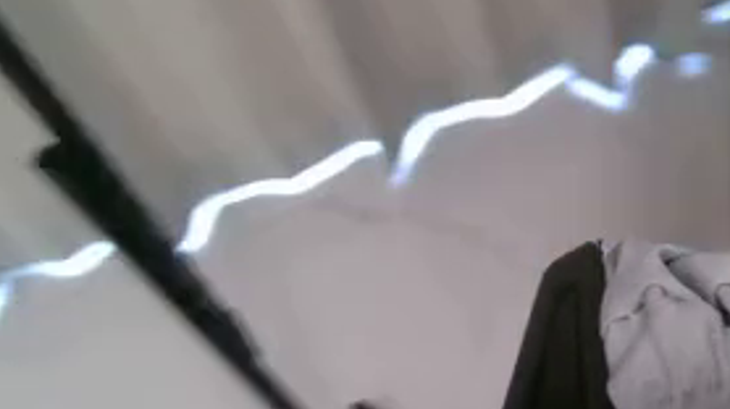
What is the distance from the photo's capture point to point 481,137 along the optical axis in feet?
5.175

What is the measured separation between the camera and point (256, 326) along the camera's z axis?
1.449 meters

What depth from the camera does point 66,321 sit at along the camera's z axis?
62.37 inches

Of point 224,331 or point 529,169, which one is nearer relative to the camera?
point 224,331

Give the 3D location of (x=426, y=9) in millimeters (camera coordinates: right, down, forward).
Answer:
(111, -324, 1482)

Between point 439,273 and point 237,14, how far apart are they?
510mm

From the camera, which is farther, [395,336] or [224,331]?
[395,336]

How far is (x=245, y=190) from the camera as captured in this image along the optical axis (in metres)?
1.662

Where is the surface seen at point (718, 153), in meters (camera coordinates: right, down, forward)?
(0.598, -0.091, 1.388)

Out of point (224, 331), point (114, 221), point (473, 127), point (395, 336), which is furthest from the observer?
point (473, 127)

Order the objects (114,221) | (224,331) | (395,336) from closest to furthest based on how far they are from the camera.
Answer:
(114,221) < (224,331) < (395,336)

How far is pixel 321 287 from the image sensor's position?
4.804ft

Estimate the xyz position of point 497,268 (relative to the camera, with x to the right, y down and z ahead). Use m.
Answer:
(0.217, 0.105, 1.373)

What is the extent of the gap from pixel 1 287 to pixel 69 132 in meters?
1.177

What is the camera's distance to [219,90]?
59.73 inches

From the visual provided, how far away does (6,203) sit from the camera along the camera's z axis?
62.22 inches

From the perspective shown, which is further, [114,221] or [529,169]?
[529,169]

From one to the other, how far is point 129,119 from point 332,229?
1.195 feet

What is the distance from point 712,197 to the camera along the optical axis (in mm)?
1330

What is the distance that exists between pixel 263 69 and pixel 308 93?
0.091 m

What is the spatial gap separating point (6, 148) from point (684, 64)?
1155 millimetres

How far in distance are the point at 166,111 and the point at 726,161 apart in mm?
936

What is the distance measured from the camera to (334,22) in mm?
1415
